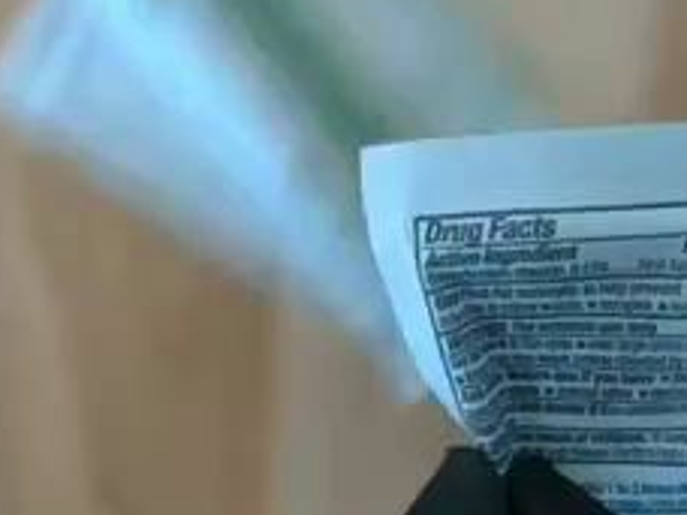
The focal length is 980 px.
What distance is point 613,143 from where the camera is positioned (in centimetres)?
9.3

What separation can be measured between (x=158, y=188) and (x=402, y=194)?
0.04 m

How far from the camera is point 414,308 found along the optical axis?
0.337ft

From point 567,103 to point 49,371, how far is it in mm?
74

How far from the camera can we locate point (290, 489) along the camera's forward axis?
0.417 feet

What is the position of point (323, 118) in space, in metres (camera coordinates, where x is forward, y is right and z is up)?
(0.122, -0.002, 0.017)

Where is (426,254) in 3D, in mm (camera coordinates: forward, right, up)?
(100, 9, 0)

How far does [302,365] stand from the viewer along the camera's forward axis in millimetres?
125

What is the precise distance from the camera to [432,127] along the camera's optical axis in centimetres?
12.1

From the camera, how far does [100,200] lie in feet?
0.41

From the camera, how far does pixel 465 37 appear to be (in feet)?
0.39

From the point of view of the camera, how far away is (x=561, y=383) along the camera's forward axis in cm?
10.2

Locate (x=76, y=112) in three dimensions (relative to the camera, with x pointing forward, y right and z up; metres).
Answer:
(0.124, -0.032, 0.018)

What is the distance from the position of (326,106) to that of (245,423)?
4.2 centimetres

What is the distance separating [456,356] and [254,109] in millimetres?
41

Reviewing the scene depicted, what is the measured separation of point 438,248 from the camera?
0.10 m

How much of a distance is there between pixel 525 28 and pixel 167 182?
0.05m
